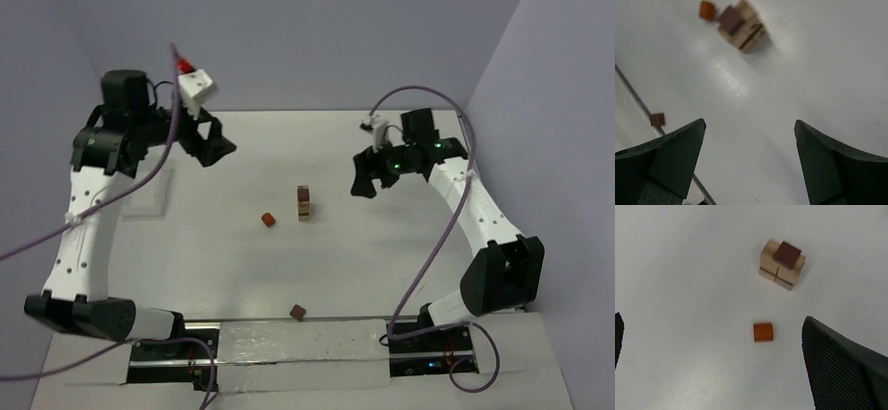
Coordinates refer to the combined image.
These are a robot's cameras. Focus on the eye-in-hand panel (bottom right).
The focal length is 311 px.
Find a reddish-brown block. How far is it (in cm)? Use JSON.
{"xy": [788, 255], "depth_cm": 43.1}
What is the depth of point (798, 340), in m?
0.50
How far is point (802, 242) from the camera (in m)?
0.54
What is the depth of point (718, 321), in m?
0.52
